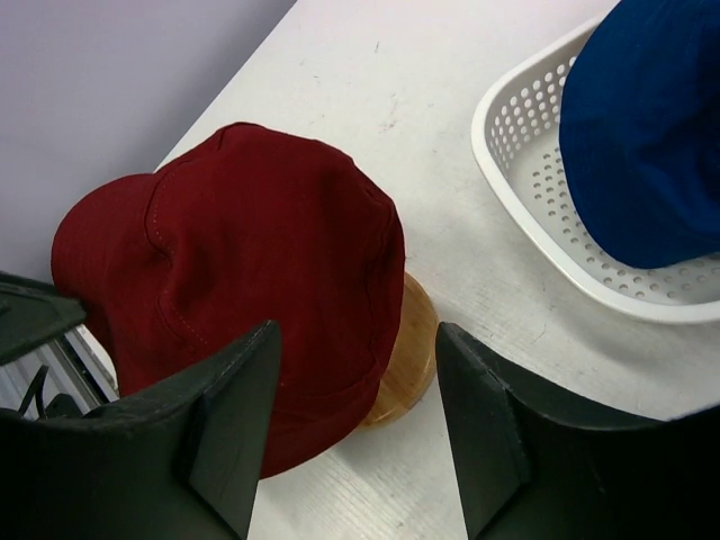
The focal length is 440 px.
Query: Please report the distance between the lens and the red hat located at (248, 249). (in cm)
Result: The camera is 19.7 cm from the red hat located at (248, 249).
Query: Please report the distance between the lens and the spot at (622, 183). (in cm)
Result: The camera is 27.8 cm from the spot at (622, 183).
Query: Please report the distance between the lens and the spot at (331, 219). (in cm)
Result: The camera is 21.6 cm from the spot at (331, 219).
